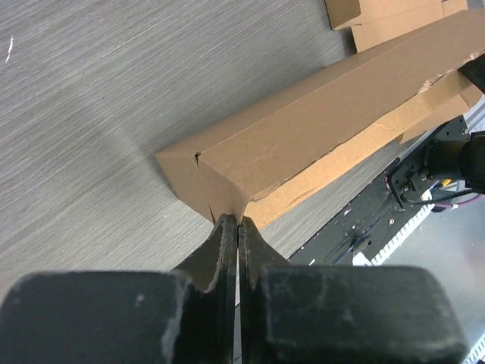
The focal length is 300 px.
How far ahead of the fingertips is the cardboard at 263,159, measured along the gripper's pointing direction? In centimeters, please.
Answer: 3.2 cm.
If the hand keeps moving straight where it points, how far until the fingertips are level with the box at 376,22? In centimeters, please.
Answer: 37.4 cm.
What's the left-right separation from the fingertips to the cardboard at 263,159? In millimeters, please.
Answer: Right by 15 mm.
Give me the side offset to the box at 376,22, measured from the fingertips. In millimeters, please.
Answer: Right by 201 mm.
